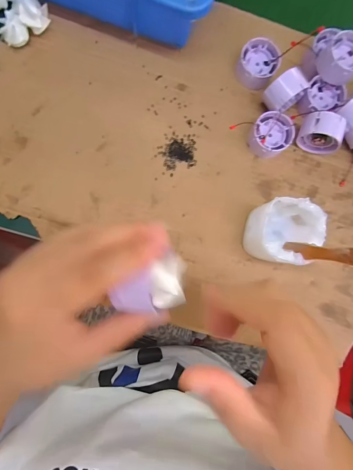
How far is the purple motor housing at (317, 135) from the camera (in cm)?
32.2
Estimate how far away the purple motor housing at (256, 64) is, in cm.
32.9
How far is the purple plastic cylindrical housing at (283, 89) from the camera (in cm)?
31.9
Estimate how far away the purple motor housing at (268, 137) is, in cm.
32.6
